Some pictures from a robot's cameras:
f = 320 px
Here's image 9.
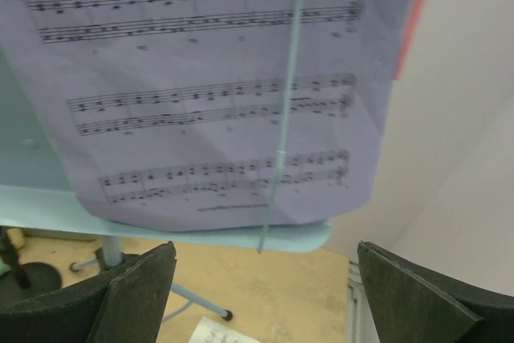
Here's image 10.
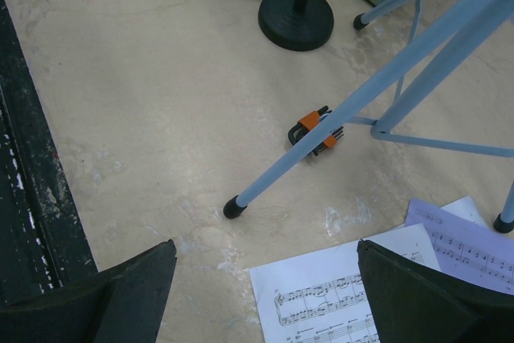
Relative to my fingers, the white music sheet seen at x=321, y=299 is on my right.
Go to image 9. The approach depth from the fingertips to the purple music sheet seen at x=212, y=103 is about 0.082m.
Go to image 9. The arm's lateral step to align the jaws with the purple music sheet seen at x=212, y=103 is 0.032m to the left.
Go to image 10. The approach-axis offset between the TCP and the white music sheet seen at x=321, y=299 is 0.070m.
